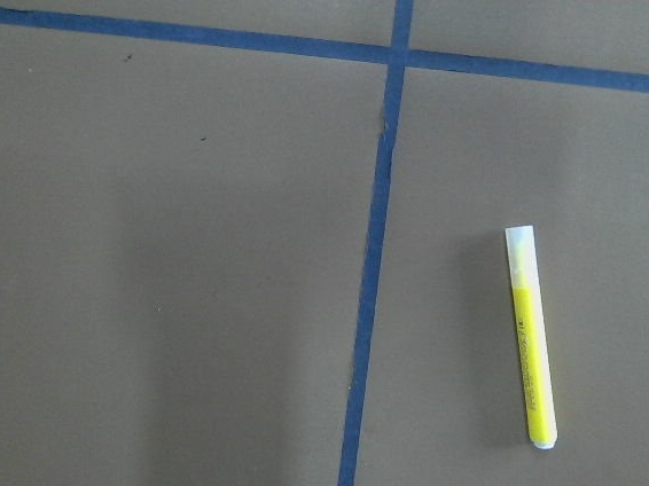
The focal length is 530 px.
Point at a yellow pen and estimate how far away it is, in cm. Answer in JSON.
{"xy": [530, 345], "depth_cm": 31.4}
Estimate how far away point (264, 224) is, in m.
0.32
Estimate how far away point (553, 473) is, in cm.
32.7
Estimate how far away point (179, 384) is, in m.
0.33
